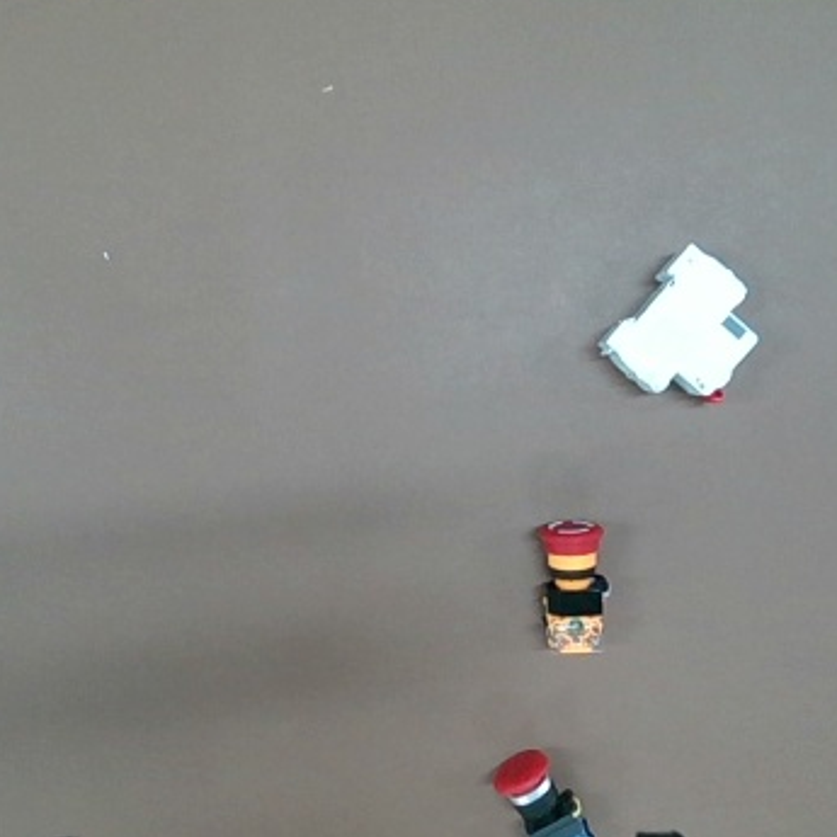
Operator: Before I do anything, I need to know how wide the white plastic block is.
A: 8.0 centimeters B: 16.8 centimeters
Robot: A: 8.0 centimeters
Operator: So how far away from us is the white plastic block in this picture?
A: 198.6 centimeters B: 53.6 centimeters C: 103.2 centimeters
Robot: B: 53.6 centimeters
